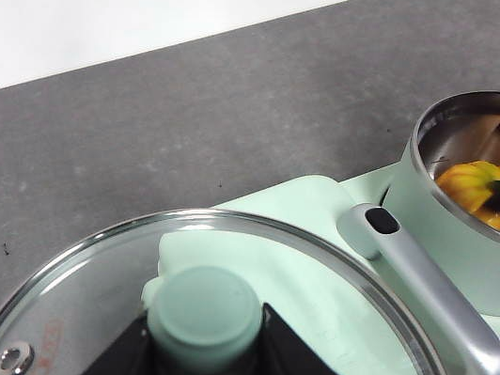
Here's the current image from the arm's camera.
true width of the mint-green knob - 2.5 cm
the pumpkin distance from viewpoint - 33.7 cm
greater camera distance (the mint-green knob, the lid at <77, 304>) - the lid
